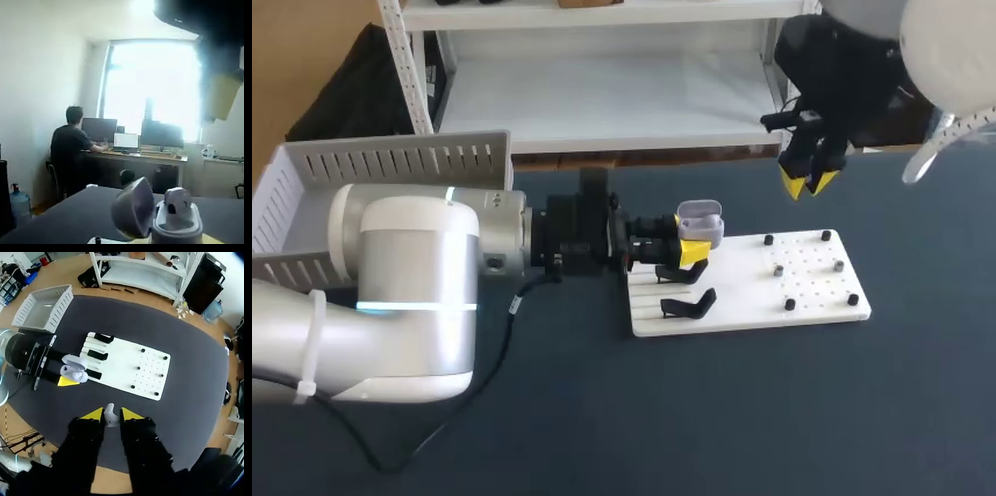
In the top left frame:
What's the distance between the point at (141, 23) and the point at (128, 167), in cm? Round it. 194
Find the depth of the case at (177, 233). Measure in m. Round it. 0.07
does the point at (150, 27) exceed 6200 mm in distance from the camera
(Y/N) N
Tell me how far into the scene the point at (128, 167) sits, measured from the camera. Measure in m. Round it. 2.28
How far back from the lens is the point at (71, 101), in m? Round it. 2.79
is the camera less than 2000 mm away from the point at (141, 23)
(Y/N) N
